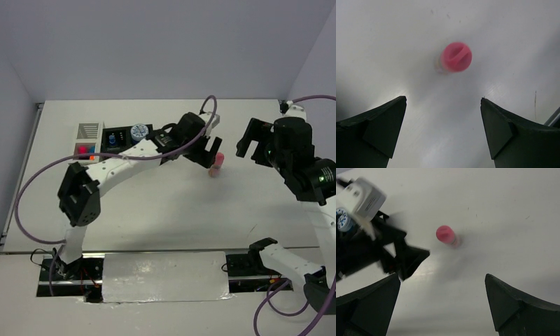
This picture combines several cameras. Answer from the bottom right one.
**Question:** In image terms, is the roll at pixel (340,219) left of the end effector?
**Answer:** yes

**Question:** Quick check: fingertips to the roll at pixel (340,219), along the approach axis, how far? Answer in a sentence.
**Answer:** Measured along the approach axis, the fingertips are short of the roll at pixel (340,219) by 26.0 cm.

